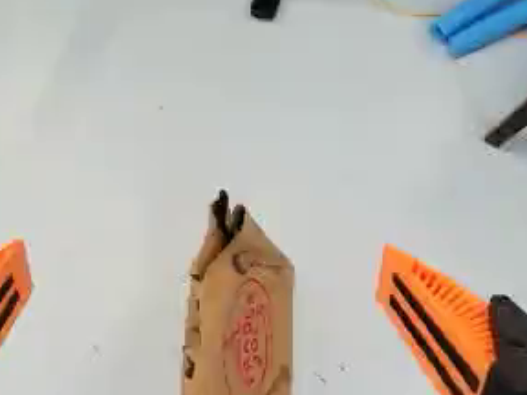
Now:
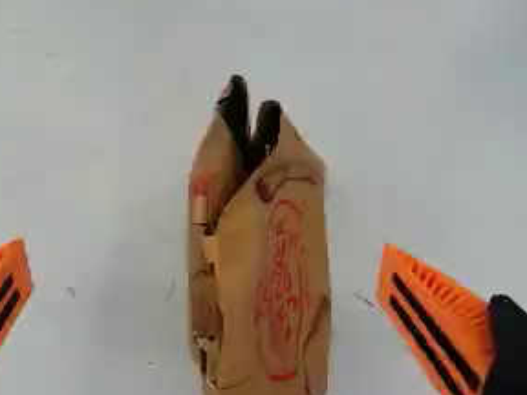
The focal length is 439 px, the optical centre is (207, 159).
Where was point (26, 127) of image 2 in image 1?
[82, 219]
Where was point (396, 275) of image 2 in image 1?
on the gripper
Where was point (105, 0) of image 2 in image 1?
[149, 138]
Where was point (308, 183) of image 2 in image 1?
[276, 273]
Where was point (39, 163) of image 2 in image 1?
[86, 246]
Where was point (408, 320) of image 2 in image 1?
on the gripper
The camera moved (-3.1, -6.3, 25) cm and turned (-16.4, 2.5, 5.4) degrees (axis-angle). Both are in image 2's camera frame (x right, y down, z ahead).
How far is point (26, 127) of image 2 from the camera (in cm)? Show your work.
Match in image 1: (82, 219)
Lens distortion: small
Without the rotation = (82, 219) rotated by (16.4, -2.5, -5.4) degrees = (61, 105)
Parallax in x = 61 - 26 = 35 px
Pixels from centre = 61 - 207 = -146 px
Depth = (focal length * move right - pixels from centre * move ahead) / parallax = (439 * (-3.1) - (-146) * 25) / 35 = (-1360.9 - (-3650)) / 35 = 2289.1 / 35 = 65.4 cm
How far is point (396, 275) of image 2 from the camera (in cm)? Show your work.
Match in image 1: it moves with the camera, so can't triangulate
Depth by eye: about 16.8 cm
